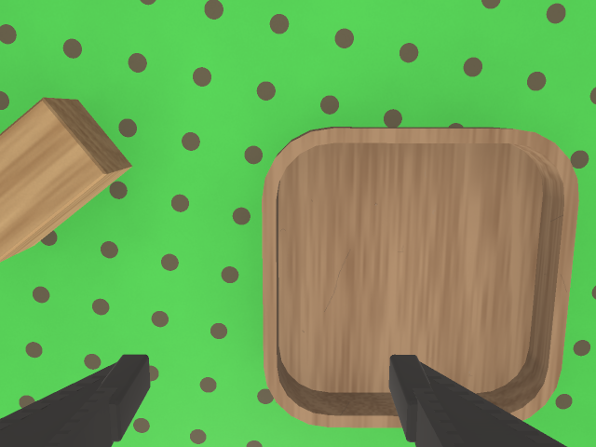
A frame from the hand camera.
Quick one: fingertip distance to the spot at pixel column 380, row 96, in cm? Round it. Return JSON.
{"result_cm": 14}

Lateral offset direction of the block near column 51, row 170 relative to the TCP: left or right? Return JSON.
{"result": "left"}

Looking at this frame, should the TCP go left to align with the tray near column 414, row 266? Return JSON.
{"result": false}

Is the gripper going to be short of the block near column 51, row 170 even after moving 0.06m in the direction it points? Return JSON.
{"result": true}

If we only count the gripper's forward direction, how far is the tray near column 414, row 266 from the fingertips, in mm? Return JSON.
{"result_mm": 118}

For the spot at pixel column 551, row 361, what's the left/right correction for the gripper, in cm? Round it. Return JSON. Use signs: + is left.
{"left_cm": -11}

